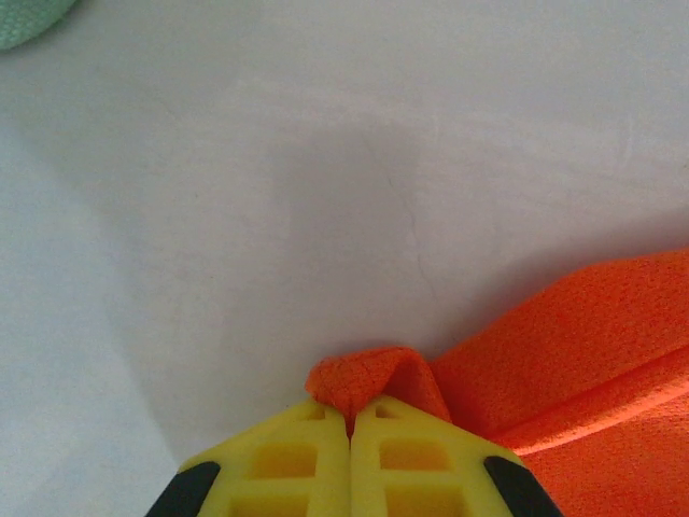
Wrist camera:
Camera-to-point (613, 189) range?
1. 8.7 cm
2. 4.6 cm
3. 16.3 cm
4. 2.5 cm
1
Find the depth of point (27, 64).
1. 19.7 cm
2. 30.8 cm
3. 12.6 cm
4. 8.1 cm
4
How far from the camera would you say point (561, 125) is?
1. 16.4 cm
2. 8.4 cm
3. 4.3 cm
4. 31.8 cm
2
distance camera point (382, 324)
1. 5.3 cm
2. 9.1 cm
2
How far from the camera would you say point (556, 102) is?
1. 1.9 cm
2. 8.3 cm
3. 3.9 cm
2
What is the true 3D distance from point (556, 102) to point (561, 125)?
0.5 cm
